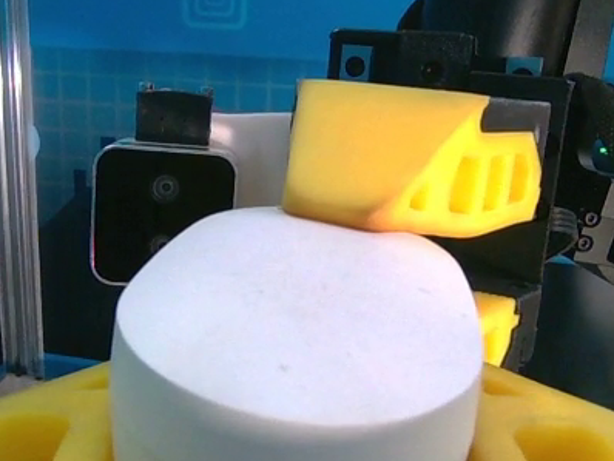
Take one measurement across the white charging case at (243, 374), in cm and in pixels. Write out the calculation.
True size ≈ 3.4 cm
Edges: (111, 374), (480, 374)
Size in pixels = 480 - 111 = 369 px
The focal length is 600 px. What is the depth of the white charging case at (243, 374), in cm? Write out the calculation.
Depth = focal length × true size / size in pixels = 600 × 3.4 / 369 = 5.5 cm
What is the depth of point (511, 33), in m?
0.21
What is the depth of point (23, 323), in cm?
79.1
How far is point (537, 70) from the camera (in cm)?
15.1
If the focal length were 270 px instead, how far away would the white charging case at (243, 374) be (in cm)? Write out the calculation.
Depth = focal length × true size / size in pixels = 270 × 3.4 / 369 = 2.5 cm
